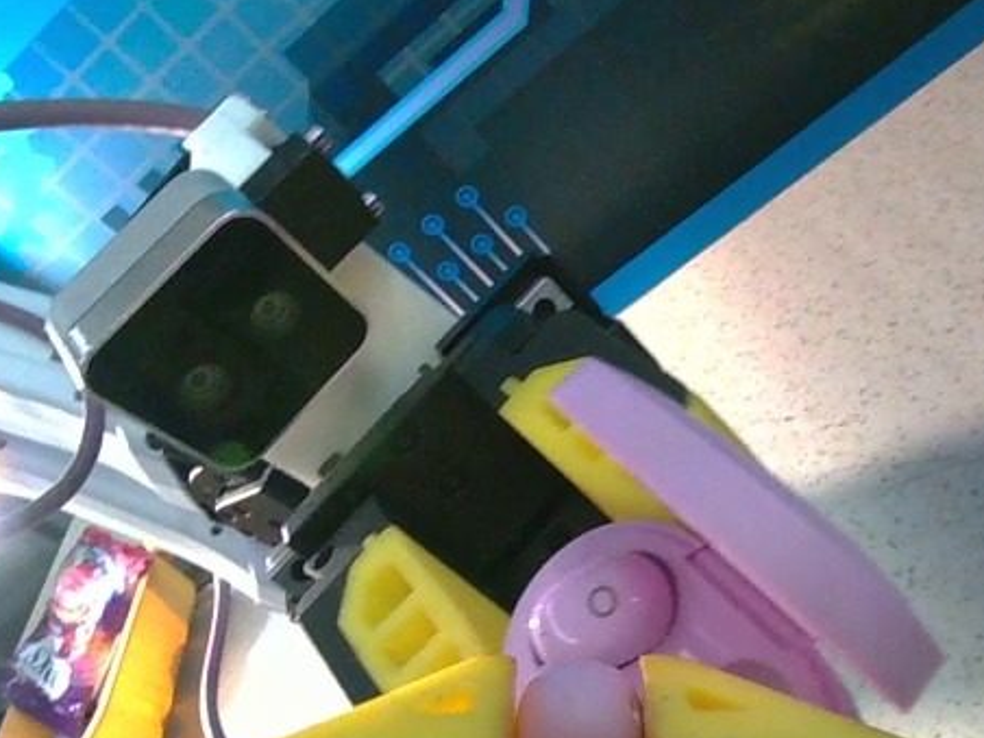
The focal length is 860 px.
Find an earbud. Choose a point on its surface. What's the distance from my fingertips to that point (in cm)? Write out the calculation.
Where the fingertips would meet: at (579, 699), depth ≈ 9.3 cm
Earbud: at (610, 612), depth ≈ 12.3 cm
Forward = object depth − fingertip depth = 12.3 − 9.3 = 3.0 cm
Right of the fingertips ≈ 0.5 cm
Down from the fingertips ≈ -0.2 cm
Distance = √(forward² + right² + down²) = √(3.0² + 0.5² + (-0.2)²) = 3.0 cm
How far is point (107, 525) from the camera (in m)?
0.408
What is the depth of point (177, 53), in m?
0.585
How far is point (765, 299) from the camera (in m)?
0.572
